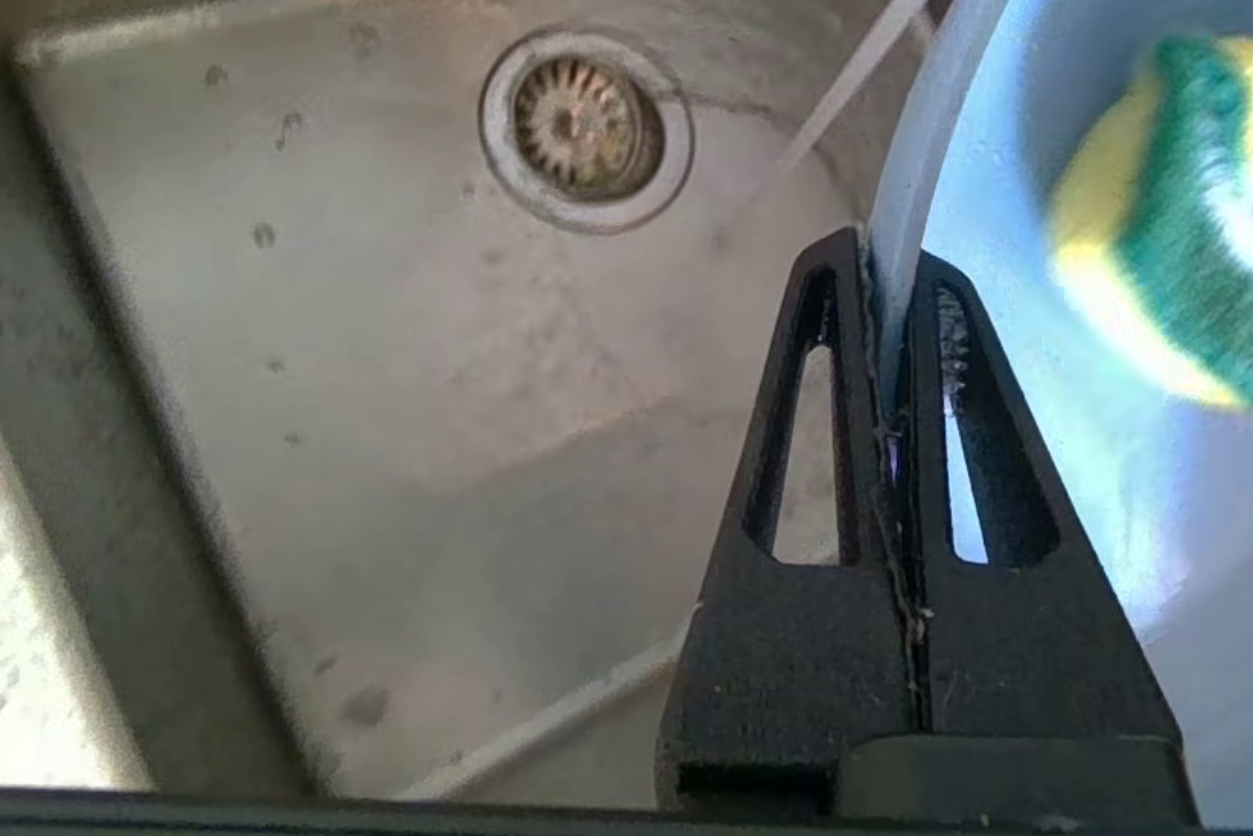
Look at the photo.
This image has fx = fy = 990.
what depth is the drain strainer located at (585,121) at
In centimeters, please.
Depth: 53.6 centimeters.
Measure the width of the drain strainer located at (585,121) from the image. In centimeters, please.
11.3 centimeters wide.
